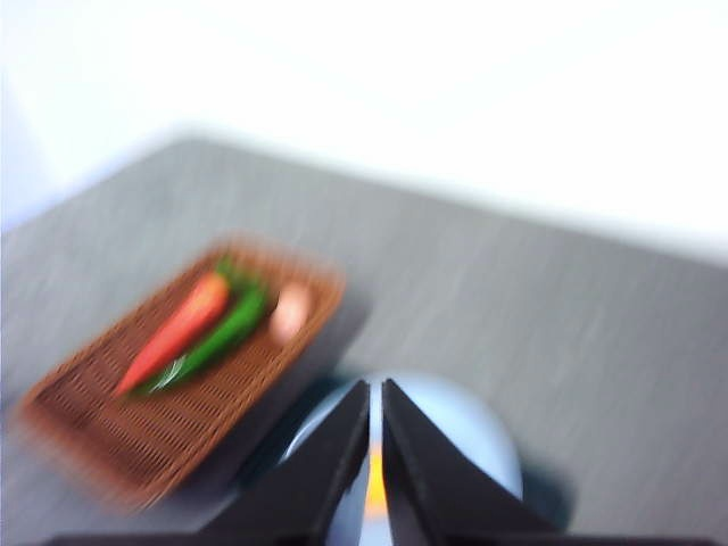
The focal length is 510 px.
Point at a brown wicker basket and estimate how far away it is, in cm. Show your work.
Position in the image: (132, 448)
Edges: (71, 468), (293, 258)
Size in the image = √((293 - 71)² + (468 - 258)²) = 306 px
Actual size ≈ 29.3 cm
Depth = focal length × actual size / size in the image = 510 × 29.3 / 306 = 48.8 cm
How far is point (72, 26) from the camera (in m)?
0.902
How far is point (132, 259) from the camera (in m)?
0.719
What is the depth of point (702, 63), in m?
0.533
